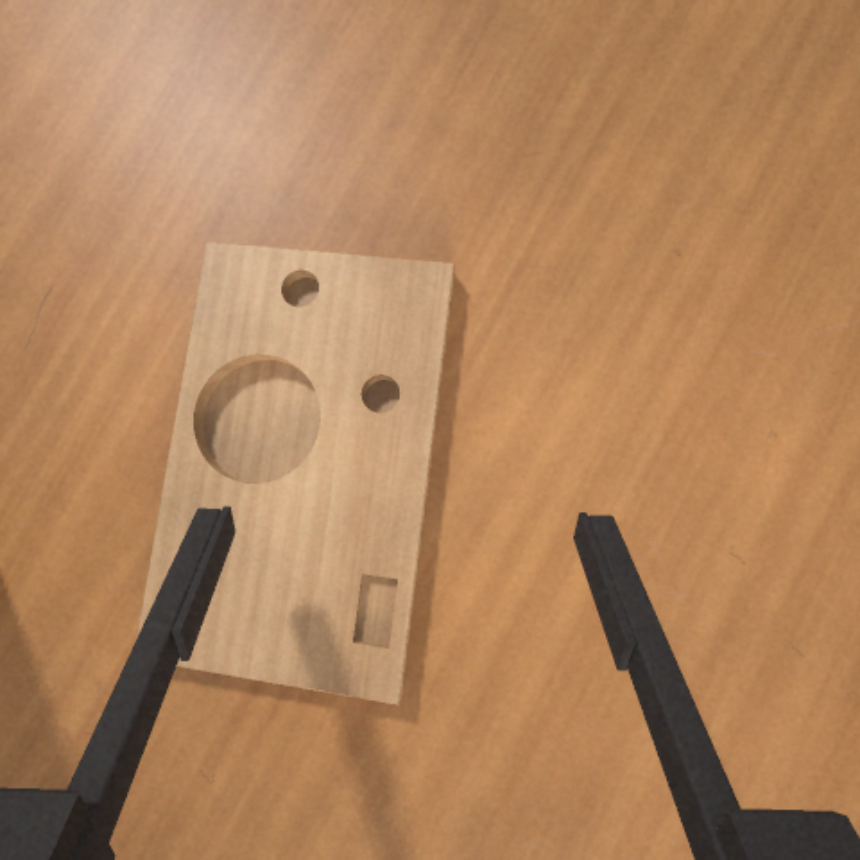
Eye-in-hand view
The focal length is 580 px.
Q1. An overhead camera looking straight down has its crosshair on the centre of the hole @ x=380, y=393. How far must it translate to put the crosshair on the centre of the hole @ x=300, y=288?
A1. 44 millimeters

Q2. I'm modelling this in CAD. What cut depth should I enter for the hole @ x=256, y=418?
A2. 8 millimeters

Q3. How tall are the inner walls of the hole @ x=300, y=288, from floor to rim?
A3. 7 millimeters

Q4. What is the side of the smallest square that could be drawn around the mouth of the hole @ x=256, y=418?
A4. 42 millimeters

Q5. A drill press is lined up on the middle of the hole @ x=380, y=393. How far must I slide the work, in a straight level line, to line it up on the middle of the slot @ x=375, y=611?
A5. 66 millimeters

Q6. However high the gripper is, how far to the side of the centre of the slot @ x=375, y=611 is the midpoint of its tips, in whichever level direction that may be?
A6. 29 millimeters

